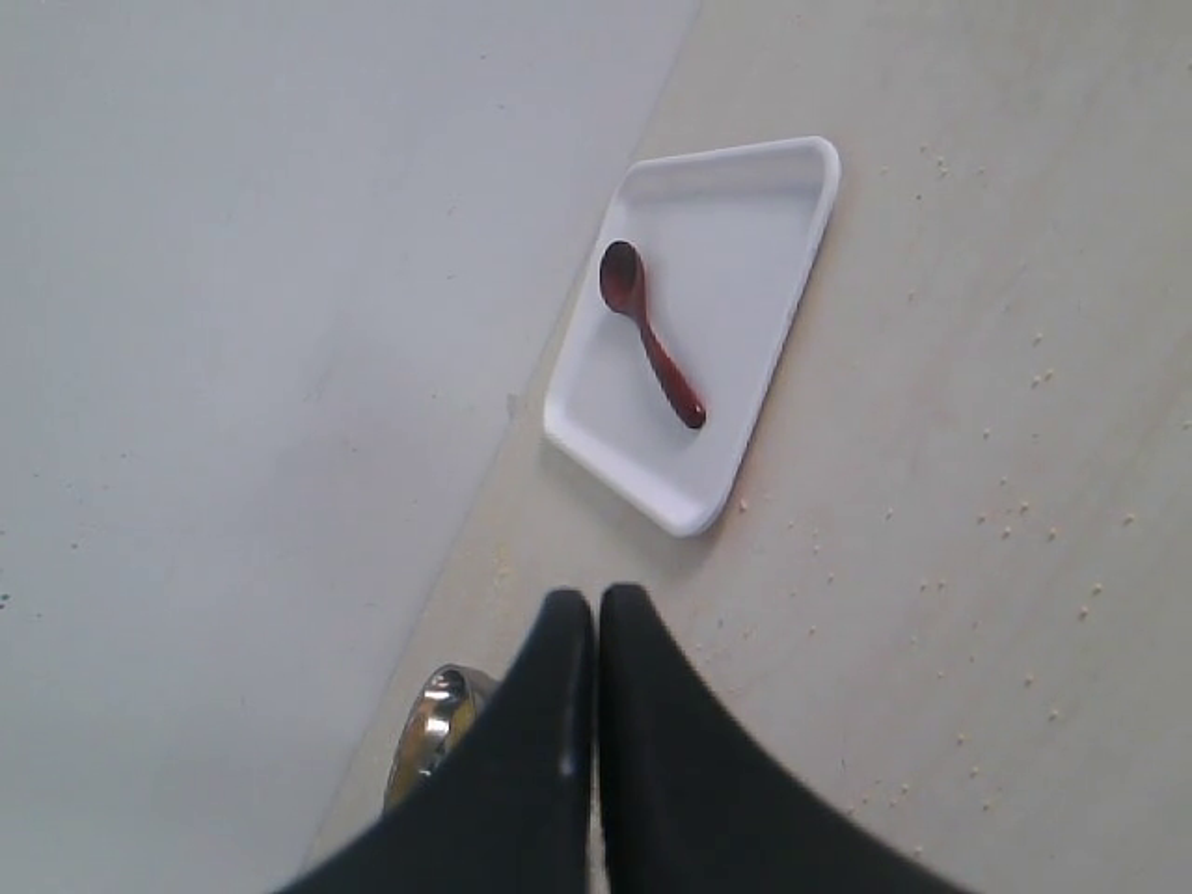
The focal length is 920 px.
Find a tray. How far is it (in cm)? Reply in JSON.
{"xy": [745, 224], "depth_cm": 48.5}
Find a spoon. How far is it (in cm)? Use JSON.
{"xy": [650, 334], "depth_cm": 53.2}
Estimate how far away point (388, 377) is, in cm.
69.3
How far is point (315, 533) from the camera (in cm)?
74.1
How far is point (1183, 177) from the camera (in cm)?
26.6
